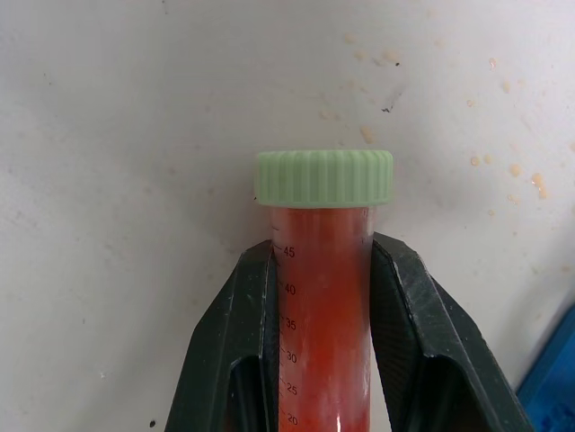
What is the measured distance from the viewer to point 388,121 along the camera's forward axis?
0.100m

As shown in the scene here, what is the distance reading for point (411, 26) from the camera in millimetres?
96

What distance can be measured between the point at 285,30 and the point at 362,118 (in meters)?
0.031

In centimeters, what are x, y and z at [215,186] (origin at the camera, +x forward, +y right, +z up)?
(9.5, -1.9, 0.9)

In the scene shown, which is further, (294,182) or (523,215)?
(523,215)

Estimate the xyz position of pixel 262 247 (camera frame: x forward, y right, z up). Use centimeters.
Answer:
(9.1, -0.6, -0.7)

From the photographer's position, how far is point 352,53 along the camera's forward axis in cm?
9.5

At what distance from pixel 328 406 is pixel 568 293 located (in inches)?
3.83

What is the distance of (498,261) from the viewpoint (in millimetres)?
116

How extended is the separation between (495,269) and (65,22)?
5.61 inches

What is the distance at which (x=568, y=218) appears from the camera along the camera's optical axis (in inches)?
4.60

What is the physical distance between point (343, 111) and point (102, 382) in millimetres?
103

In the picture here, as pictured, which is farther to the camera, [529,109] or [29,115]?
[529,109]

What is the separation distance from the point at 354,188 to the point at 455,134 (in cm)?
4.9

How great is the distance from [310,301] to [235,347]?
27 millimetres

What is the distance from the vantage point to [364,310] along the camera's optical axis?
0.088 m

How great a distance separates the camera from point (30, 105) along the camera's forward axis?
0.283 feet

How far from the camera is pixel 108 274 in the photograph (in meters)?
0.096

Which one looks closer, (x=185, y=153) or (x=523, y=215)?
(x=185, y=153)

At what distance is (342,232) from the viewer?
3.16 inches

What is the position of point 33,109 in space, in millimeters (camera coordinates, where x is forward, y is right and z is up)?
(87, -63, 28)
